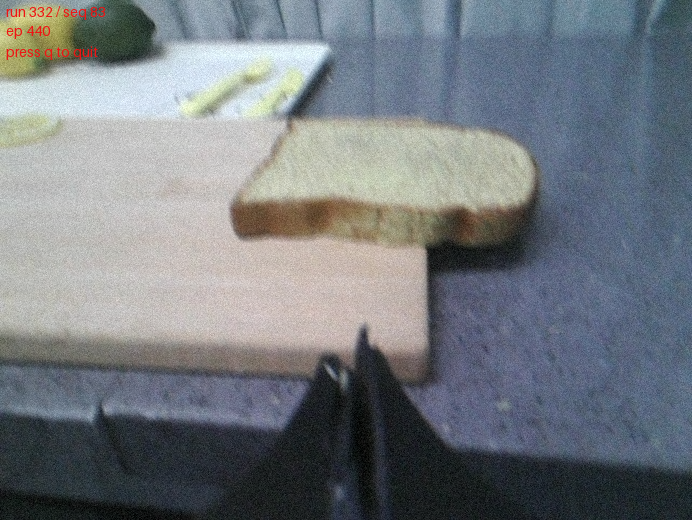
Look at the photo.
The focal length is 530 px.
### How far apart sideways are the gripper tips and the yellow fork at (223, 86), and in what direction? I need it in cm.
From here, 11.4 cm left.

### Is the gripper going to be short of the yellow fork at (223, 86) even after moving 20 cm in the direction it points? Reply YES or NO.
YES

